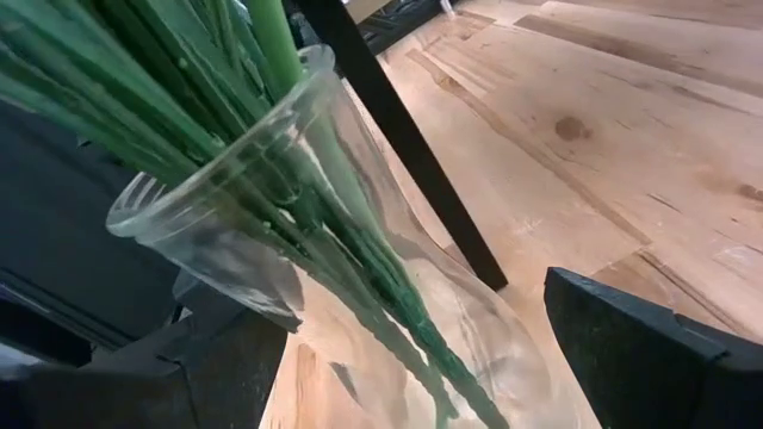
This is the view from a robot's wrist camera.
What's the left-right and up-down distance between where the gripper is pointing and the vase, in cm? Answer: 3.0 centimetres left and 2.7 centimetres up to line up with the vase.
